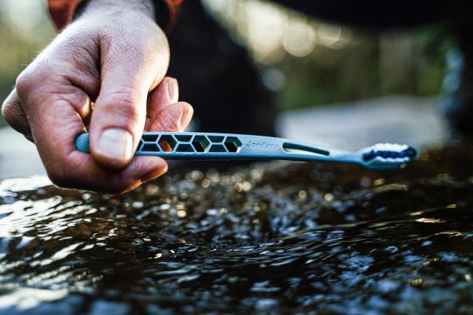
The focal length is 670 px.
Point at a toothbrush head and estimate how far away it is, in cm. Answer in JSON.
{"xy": [388, 156], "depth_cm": 38.2}
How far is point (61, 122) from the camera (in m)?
0.318
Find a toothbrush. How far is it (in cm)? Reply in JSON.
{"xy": [259, 150], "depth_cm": 34.1}
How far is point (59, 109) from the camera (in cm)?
32.1
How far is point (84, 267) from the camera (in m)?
0.297
